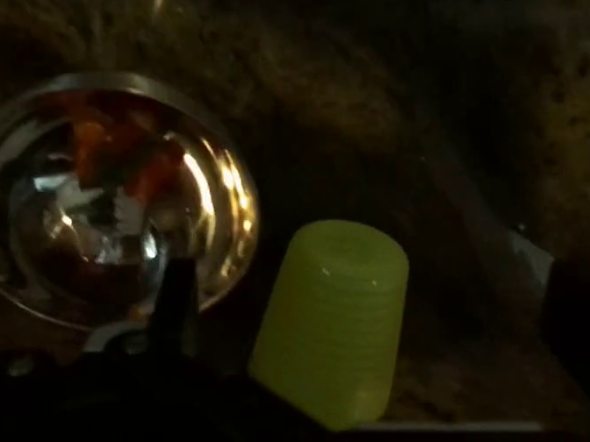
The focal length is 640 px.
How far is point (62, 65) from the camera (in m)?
0.283
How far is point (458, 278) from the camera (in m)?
0.357
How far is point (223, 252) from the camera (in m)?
0.294
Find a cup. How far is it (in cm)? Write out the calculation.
Position in the image: (334, 319)
Edges: (268, 304), (399, 341)
Span in pixels = √((399 − 268)² + (341 − 304)²) = 136 px
Physical span ≈ 6.5 cm
Distance = focal length × physical span ÷ span in pixels = 640 × 6.5 ÷ 136 = 30.6 cm
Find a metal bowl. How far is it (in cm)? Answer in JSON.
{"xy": [111, 205], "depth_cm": 28.8}
